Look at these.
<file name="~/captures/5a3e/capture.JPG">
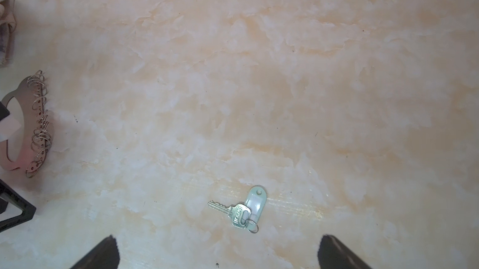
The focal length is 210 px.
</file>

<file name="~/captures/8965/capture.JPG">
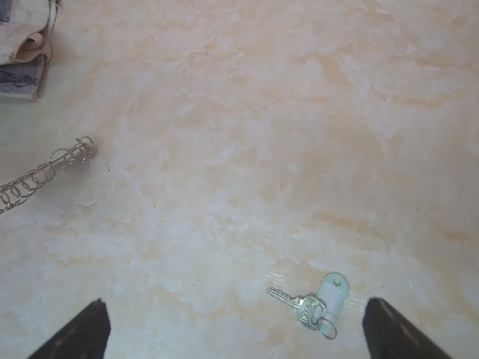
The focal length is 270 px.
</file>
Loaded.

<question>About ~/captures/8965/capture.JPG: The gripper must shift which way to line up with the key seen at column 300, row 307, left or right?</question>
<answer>right</answer>
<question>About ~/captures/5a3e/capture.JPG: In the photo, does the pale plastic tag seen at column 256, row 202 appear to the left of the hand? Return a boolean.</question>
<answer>False</answer>
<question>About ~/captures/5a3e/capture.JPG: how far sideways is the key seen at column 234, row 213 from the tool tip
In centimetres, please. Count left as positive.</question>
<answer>-2.0</answer>
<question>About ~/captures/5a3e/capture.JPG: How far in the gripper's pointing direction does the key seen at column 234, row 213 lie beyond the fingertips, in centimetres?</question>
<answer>12.4</answer>
